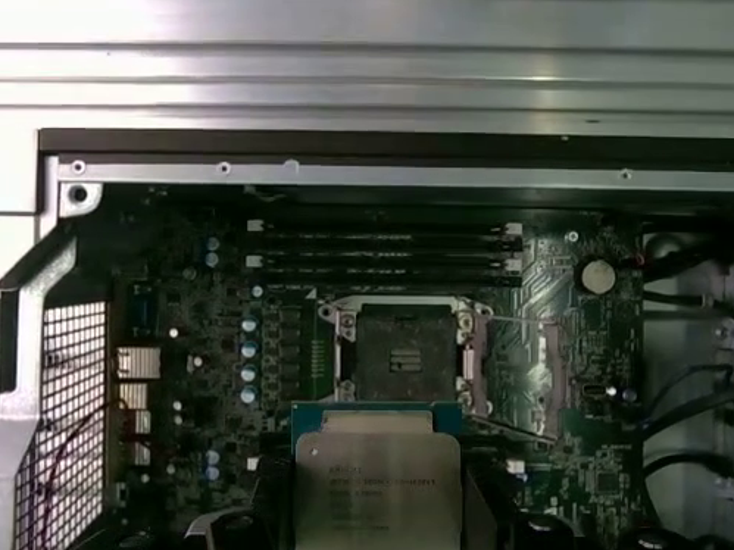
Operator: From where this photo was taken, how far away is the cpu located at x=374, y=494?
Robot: Depth: 15.2 cm.
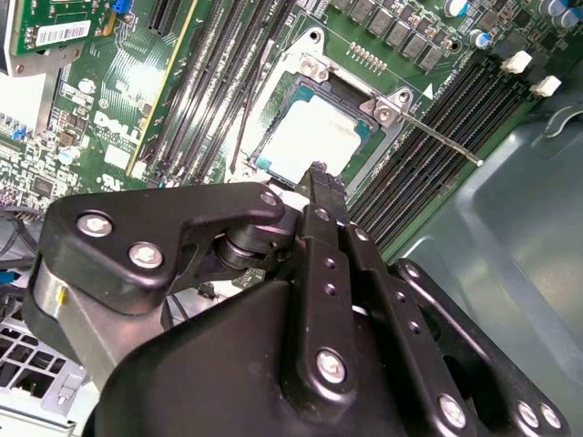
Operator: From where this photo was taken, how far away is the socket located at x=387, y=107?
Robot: Depth: 18.7 cm.
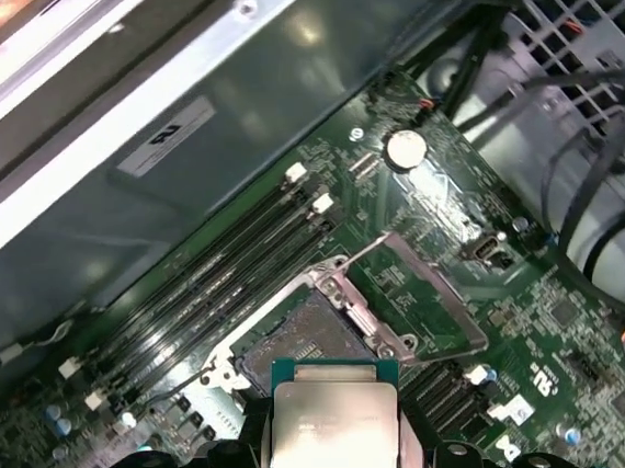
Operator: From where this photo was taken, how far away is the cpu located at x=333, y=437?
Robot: Depth: 14.6 cm.
